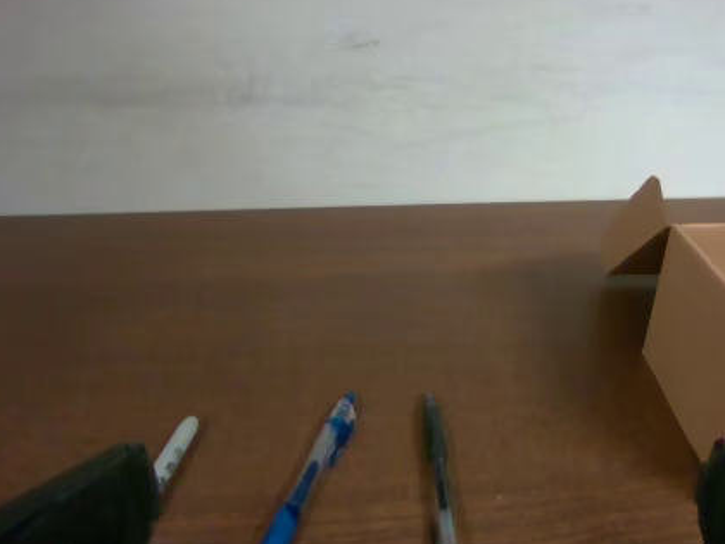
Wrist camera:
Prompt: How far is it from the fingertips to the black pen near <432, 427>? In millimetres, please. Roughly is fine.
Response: About 239 mm.

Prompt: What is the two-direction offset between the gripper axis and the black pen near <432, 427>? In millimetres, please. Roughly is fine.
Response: 2 mm left, 153 mm down.

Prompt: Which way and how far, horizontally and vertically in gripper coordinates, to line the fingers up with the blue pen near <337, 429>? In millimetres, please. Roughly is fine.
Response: 57 mm left, 152 mm down.

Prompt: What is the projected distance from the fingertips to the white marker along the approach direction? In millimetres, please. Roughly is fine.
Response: About 156 mm.

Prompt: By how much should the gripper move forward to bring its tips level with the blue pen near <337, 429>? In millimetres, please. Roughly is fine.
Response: About 181 mm.

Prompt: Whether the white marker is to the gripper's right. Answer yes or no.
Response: No.

